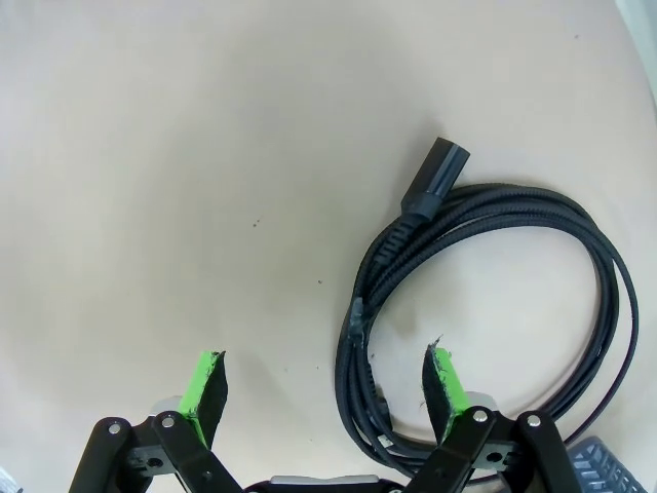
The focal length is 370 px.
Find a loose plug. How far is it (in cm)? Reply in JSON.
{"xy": [437, 175], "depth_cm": 13.1}
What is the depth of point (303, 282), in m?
0.16
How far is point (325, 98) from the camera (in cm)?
13.9
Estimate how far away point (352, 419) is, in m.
0.18
